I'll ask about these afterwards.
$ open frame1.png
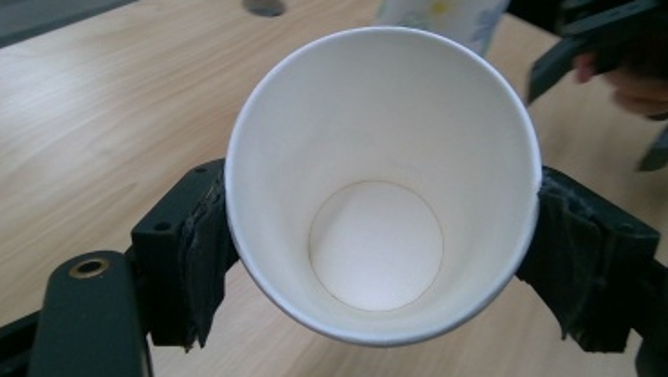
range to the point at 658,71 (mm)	257
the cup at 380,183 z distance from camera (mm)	147
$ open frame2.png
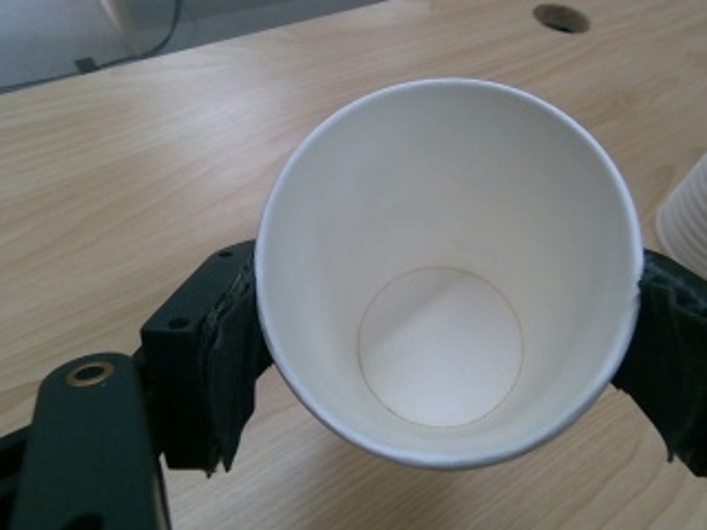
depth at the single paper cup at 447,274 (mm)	147
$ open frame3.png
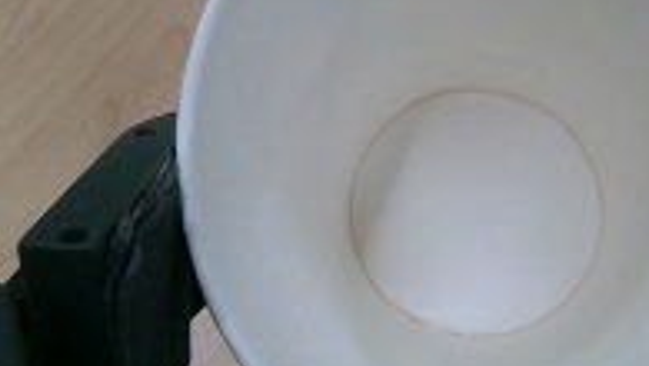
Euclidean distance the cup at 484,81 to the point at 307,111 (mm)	38
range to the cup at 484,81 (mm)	131
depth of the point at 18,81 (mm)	276
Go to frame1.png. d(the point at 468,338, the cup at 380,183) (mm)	142
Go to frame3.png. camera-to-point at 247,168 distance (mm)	98
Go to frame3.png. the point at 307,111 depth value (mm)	112
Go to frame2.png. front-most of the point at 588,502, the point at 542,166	point at 542,166
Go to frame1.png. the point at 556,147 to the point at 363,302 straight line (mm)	321
